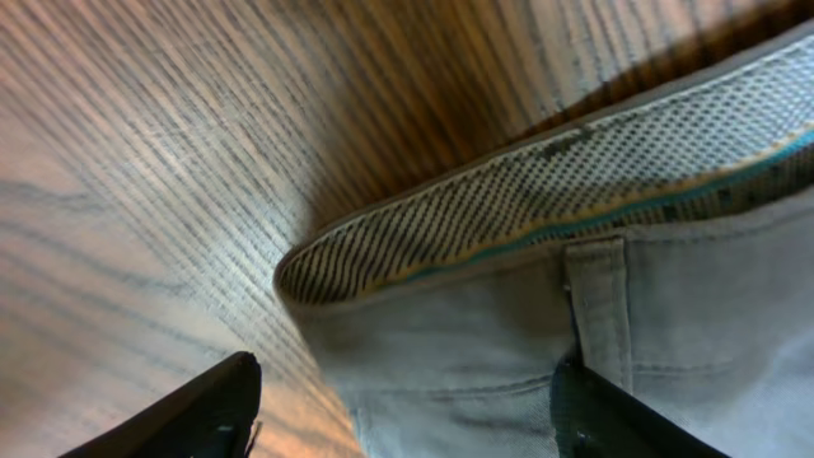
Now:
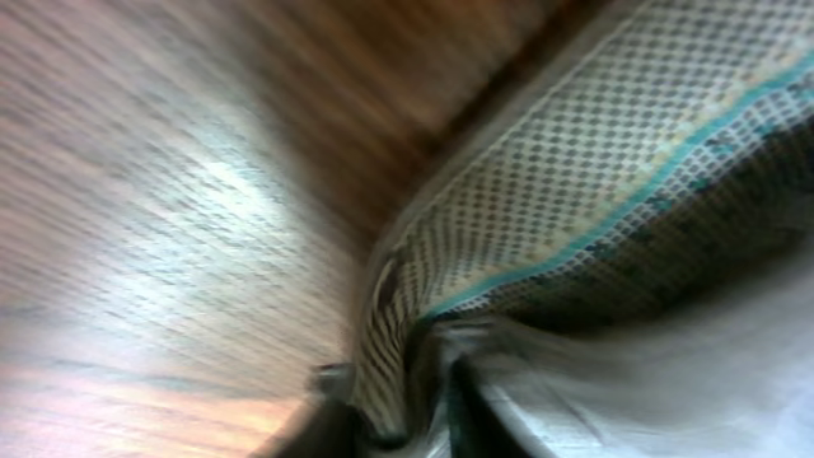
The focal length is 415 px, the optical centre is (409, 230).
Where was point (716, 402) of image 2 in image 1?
out of view
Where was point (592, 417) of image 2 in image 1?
out of view
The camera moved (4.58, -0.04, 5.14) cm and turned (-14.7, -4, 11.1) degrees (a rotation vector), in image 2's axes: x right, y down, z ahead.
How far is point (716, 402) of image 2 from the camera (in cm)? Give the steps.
Same point in image 1: out of view, so can't triangulate
Depth ~ 10.4 cm
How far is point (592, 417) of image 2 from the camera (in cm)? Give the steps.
Same point in image 1: out of view, so can't triangulate
Depth ~ 10.6 cm
